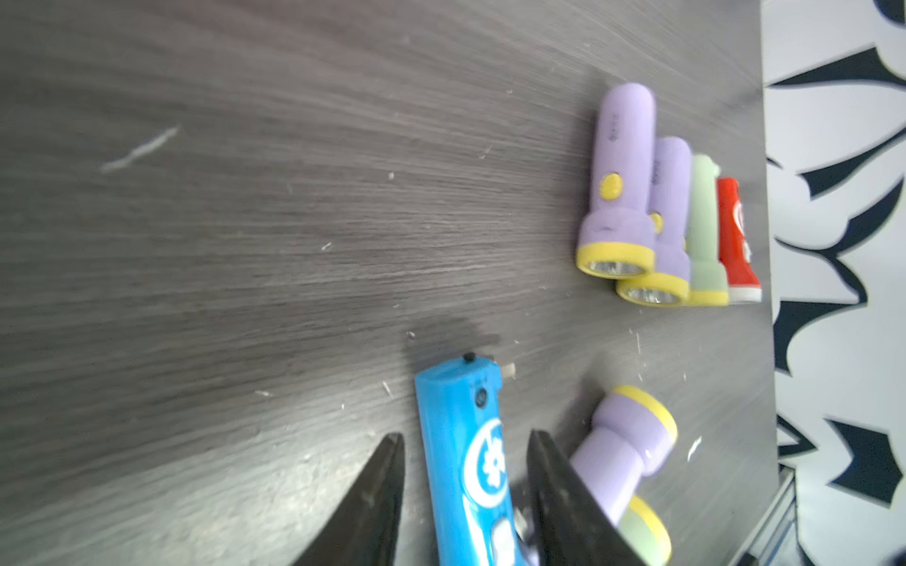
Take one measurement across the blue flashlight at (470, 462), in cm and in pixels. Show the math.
Actual size ≈ 3.2 cm
Edge pixels: (427, 468), (504, 458)
Apparent size = √((504 - 427)² + (468 - 458)²) = 78 px
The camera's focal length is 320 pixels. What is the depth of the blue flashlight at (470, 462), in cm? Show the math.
Distance = focal length × actual size / apparent size = 320 × 3.2 / 78 = 13.1 cm
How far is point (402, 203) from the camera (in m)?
0.151
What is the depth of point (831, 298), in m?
0.477
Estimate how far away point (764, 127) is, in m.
0.478
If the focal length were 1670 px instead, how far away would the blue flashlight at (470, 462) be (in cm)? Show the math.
Distance = focal length × actual size / apparent size = 1670 × 3.2 / 78 = 68.5 cm
